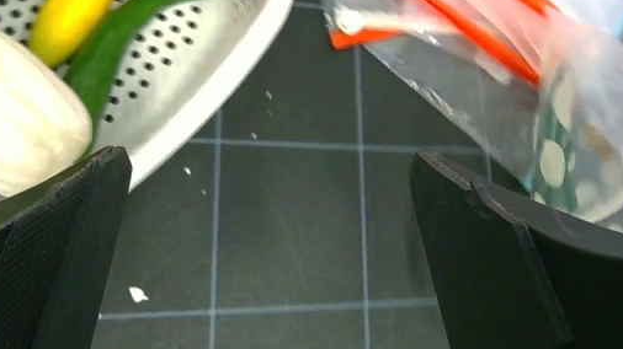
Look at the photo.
Question: If you were moving the white perforated basket at (196, 53) instead, would you move it right or left, as the camera sees it, to put it dead centre?
Answer: right

Question: If this photo were rotated 180 degrees, which side would the white perforated basket at (196, 53) be on, right or left?
Answer: right

